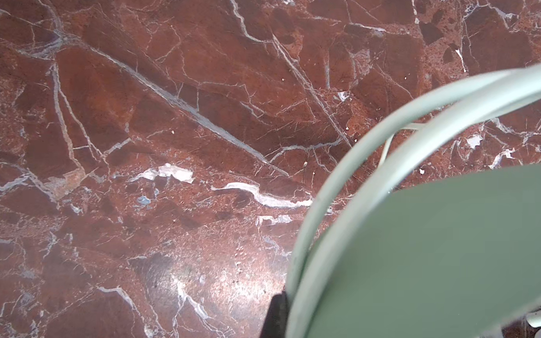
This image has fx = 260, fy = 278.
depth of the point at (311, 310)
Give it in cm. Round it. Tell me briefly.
The point at (311, 310) appears at a camera distance of 7cm.
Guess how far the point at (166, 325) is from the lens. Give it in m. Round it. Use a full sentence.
The distance between the lens and the point at (166, 325) is 0.27m.
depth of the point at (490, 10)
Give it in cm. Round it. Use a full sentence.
In camera coordinates, the point at (490, 10) has a depth of 29cm.
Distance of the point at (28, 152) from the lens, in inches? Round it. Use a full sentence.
The distance between the lens and the point at (28, 152) is 10in.
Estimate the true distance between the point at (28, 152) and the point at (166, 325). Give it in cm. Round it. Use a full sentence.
The distance from the point at (28, 152) to the point at (166, 325) is 19cm.
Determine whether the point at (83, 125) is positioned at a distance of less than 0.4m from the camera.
yes
